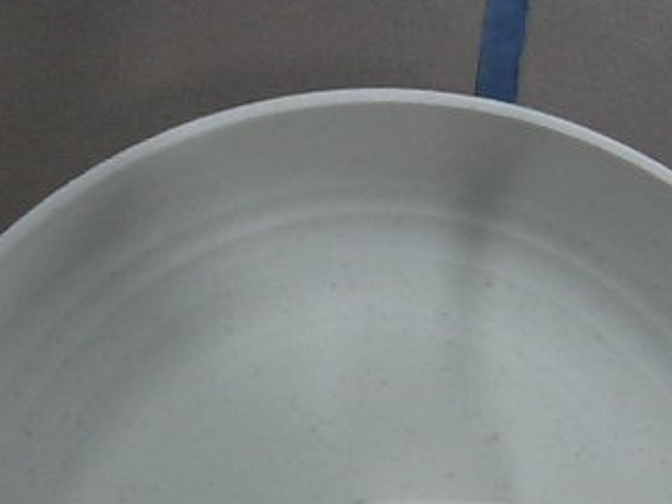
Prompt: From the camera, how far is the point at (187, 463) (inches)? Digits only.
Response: 7.4

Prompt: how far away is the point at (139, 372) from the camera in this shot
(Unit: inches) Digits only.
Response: 7.3

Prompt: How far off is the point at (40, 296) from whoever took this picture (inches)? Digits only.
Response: 7.0

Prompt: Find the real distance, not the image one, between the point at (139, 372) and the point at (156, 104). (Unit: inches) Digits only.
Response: 2.2

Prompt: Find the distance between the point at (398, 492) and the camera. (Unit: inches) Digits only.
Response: 7.5

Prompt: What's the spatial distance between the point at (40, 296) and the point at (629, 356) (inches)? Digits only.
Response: 4.6

